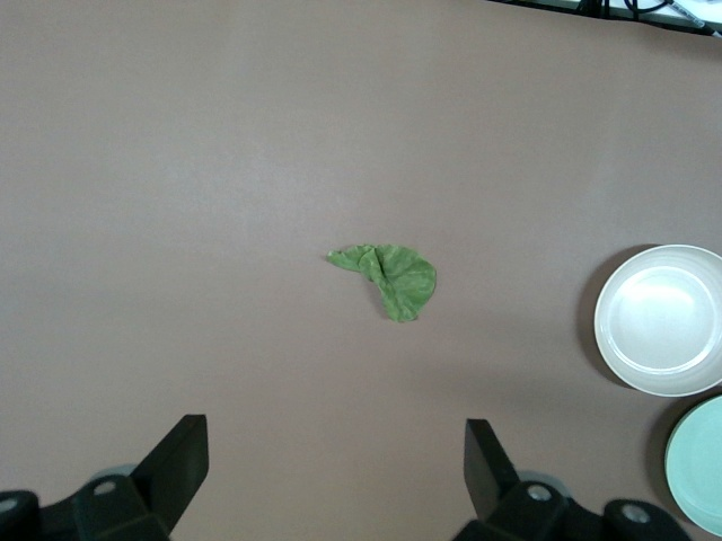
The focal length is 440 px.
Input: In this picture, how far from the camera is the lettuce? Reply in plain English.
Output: I'd say 23.4 inches.
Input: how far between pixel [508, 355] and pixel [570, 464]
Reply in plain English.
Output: Somewhere around 6.9 inches.
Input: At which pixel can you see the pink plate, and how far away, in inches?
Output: I can't find the pink plate in this picture.
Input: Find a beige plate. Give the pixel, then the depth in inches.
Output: [662, 321], 22.7 inches
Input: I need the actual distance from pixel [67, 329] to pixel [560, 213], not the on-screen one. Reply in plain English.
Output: Around 28.2 inches.
